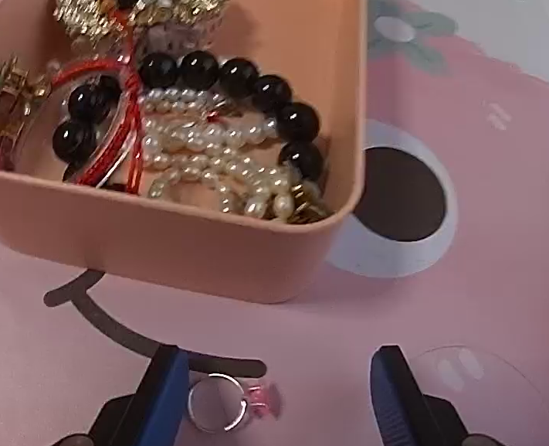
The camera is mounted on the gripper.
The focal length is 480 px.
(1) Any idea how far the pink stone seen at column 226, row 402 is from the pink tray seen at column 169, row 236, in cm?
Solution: 5.0 cm
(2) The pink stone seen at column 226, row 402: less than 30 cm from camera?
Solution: yes
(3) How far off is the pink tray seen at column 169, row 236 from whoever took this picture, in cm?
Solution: 11.4 cm
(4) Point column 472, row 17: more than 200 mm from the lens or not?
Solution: yes
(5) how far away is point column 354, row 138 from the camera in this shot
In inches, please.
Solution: 4.7 in
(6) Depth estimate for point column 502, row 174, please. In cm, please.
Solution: 18.4 cm
